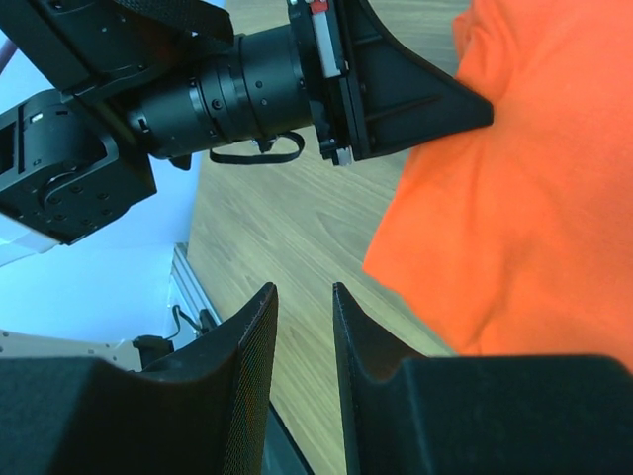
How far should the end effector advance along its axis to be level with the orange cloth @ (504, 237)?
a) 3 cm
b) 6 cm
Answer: b
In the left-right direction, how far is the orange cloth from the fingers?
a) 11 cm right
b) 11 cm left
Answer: a
